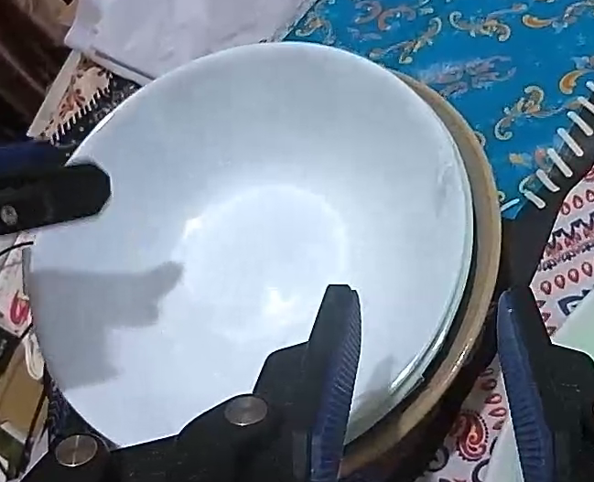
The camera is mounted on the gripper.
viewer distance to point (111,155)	20.3 centimetres
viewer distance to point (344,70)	17.9 centimetres
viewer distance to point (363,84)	17.5 centimetres
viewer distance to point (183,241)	21.5 centimetres
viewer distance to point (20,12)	136.1 centimetres
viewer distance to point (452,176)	15.0 centimetres
